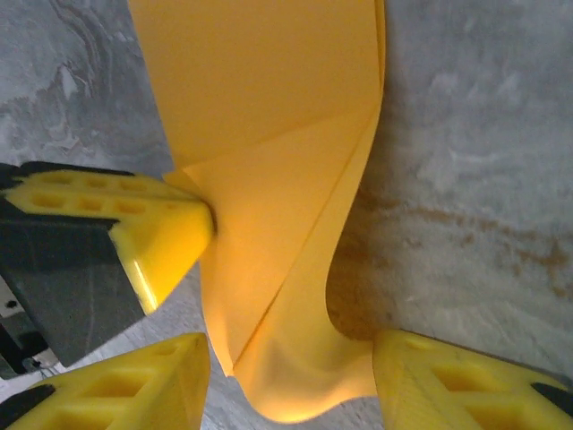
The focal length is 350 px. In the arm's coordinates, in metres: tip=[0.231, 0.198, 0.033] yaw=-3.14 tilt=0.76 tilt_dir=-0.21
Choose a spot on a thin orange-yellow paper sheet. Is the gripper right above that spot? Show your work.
Thin orange-yellow paper sheet: at (267, 87)
Going straight down, the gripper lands at: (323, 325)
Offset right in the image: about -0.025 m
Offset up in the image: about 0.067 m
Image right, in the arm's axes = (cos(yaw), sin(yaw)) = (cos(-3.14), sin(-3.14)) = (-1.000, -0.002)
Image up, in the arm's axes = (-sin(yaw), cos(yaw)) = (0.002, -1.000)
Move = offset right * image right + offset up * image up = -0.025 * (-1.000, -0.002) + 0.067 * (0.002, -1.000) = (0.025, -0.067) m
Goal = tip + move = (0.231, 0.198) + (0.025, -0.067) = (0.256, 0.131) m
Distance to move = sqrt(0.025^2 + (-0.067)^2) = 0.072 m
Lined up (within 0.02 m)? 0.072 >= 0.02, so no
